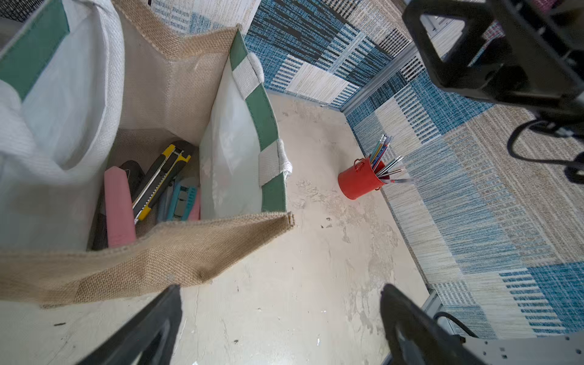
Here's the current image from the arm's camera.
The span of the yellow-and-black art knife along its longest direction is 135mm.
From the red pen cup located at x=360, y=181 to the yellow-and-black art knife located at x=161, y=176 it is 506mm.
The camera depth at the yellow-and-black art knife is 323mm.
